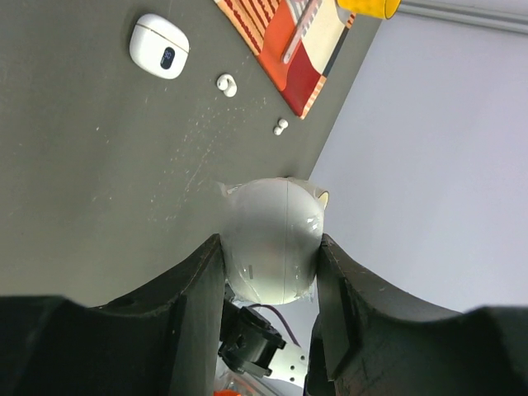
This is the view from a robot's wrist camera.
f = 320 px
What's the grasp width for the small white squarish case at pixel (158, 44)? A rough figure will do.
The true width of the small white squarish case at pixel (158, 44) is 49 millimeters.
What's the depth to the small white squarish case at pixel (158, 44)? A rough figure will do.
The depth at the small white squarish case at pixel (158, 44) is 264 millimeters.
